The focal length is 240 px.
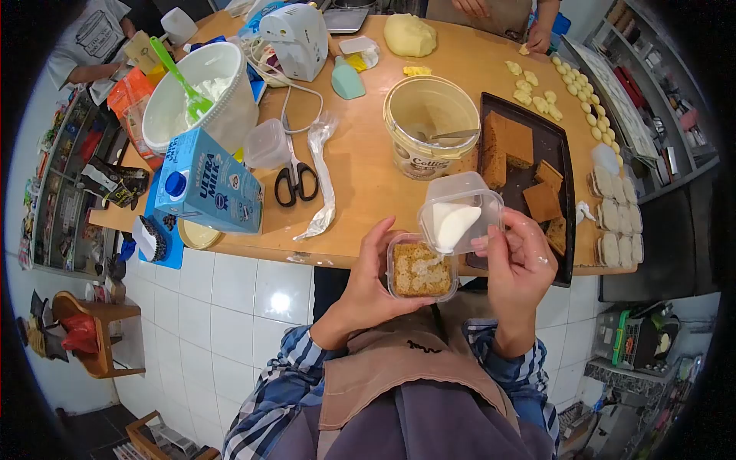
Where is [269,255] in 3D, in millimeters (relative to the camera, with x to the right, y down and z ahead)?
(-166, 40, 371)

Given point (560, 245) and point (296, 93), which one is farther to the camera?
point (296, 93)

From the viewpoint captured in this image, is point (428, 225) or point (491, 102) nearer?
point (428, 225)

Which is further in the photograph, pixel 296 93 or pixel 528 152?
pixel 296 93

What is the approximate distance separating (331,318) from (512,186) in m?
0.381

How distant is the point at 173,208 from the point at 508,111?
0.599 meters

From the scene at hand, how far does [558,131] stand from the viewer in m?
0.386

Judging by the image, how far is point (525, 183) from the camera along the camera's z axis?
368mm

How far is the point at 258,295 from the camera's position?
1.039 meters

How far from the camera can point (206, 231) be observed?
1.198 ft

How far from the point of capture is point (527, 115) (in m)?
0.394

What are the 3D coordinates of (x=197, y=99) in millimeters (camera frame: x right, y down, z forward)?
(-294, -228, 278)

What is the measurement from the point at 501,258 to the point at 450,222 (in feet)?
0.223

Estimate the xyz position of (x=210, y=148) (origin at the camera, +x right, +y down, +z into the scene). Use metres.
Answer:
(-0.190, -0.100, 0.225)

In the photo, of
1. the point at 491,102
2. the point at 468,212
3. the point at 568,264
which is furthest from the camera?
the point at 491,102

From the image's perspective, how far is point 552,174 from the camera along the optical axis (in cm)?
34.3

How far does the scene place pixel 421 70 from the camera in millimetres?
423

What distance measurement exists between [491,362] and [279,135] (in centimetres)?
45.8

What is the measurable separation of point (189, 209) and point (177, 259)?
25.0 cm

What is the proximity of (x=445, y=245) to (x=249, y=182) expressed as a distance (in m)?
0.293

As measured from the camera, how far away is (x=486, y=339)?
0.911ft

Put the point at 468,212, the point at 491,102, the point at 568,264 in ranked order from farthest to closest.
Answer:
the point at 491,102 > the point at 568,264 > the point at 468,212

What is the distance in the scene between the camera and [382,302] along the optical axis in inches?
9.69
